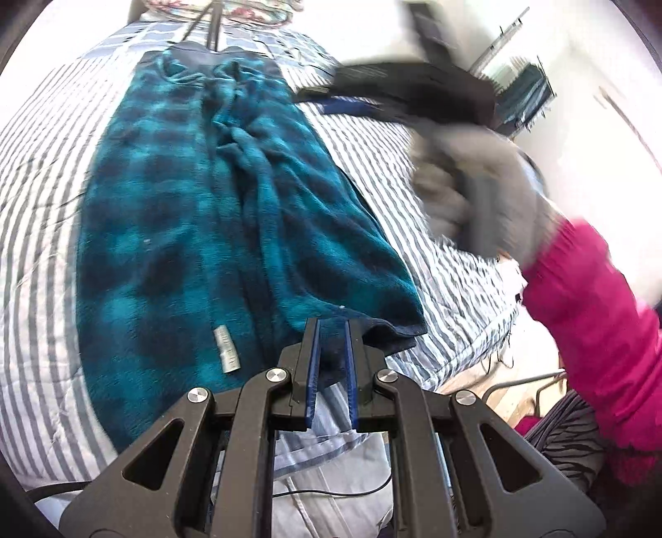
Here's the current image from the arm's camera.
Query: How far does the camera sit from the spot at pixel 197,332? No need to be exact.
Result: 14 cm
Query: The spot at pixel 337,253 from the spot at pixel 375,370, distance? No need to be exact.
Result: 14 cm
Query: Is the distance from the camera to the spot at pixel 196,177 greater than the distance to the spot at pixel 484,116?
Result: Yes
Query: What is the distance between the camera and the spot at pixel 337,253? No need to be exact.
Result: 22 cm
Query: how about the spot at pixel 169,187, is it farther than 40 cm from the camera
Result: No
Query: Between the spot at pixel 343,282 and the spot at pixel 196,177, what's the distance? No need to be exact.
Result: 16 cm
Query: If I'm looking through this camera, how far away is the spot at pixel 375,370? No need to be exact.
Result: 9 cm
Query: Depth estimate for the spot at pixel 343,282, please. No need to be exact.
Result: 21 cm
